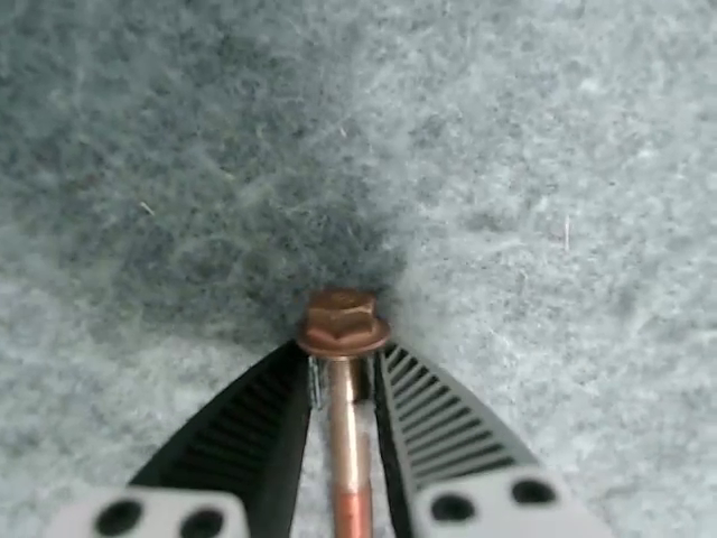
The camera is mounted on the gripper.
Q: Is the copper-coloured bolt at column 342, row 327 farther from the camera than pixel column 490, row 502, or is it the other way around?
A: My answer is the copper-coloured bolt at column 342, row 327.
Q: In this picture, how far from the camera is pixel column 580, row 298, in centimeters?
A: Roughly 13cm.
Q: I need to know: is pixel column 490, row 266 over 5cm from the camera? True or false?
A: true
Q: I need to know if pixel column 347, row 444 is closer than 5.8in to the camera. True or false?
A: true
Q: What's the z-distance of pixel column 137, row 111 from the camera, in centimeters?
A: Its depth is about 11cm.
